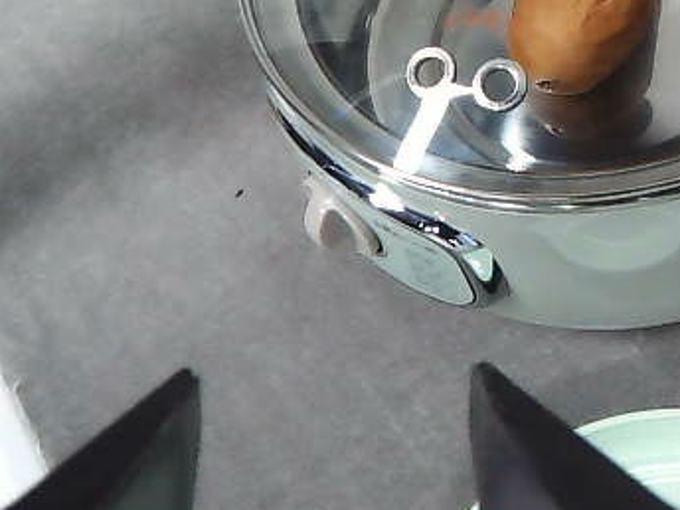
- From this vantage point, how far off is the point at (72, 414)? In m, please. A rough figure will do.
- Around 0.44 m.
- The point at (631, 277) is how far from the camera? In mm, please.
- 298 mm from the camera.
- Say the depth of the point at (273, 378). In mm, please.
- Looks like 417 mm.
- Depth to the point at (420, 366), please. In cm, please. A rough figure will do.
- Roughly 40 cm from the viewpoint.
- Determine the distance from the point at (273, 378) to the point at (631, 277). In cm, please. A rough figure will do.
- Looks like 18 cm.
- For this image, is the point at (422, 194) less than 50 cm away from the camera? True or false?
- true
